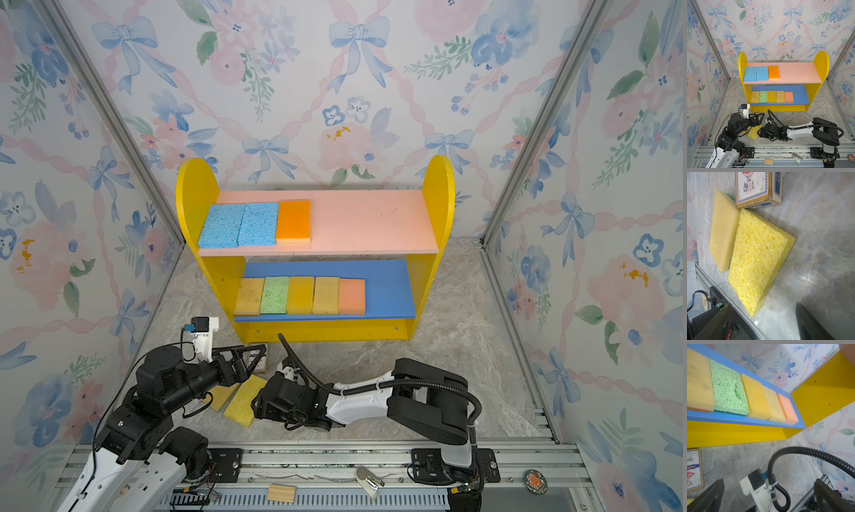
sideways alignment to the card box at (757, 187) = left by 5 millimetres
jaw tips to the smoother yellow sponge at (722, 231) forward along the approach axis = 94 millimetres
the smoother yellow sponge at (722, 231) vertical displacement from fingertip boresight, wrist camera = up by 47 millimetres
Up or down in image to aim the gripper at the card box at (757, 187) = up
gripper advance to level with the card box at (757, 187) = 52 millimetres
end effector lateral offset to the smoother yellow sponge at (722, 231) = left by 65 millimetres
